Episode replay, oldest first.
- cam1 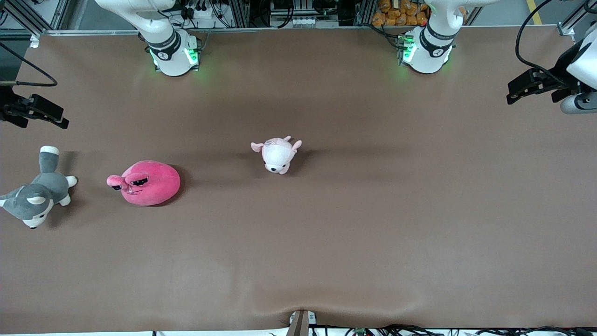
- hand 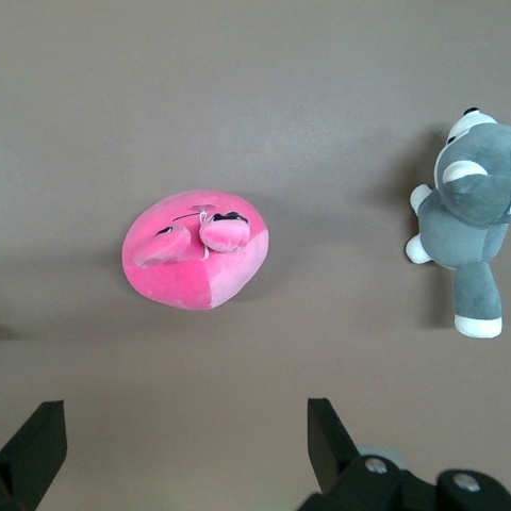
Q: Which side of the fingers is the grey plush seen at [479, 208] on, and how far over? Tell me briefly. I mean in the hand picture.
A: 30.9 cm right or so.
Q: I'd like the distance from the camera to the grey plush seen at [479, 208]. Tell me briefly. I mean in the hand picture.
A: About 45.6 cm from the camera.
